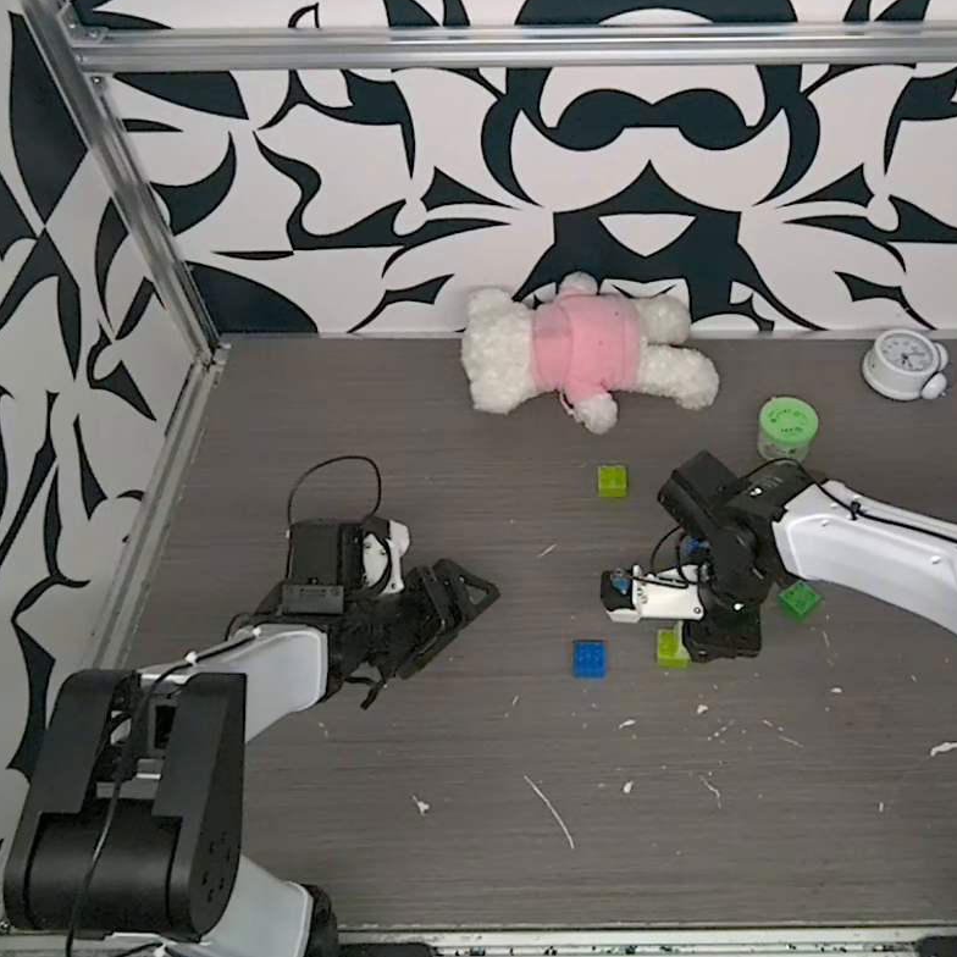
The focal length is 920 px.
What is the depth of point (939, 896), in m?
0.807
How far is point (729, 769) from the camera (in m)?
0.877
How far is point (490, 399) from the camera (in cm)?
110.6
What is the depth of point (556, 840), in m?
0.837
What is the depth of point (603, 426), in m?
1.123
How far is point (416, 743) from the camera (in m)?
0.893
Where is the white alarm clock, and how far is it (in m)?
(899, 363), 1.159 m
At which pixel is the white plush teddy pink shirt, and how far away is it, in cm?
(587, 348), 109.6 cm
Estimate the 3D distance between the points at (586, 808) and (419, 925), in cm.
17.2
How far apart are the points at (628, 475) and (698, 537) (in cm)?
29.1
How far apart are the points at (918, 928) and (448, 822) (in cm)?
42.1
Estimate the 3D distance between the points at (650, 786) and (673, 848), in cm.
5.9
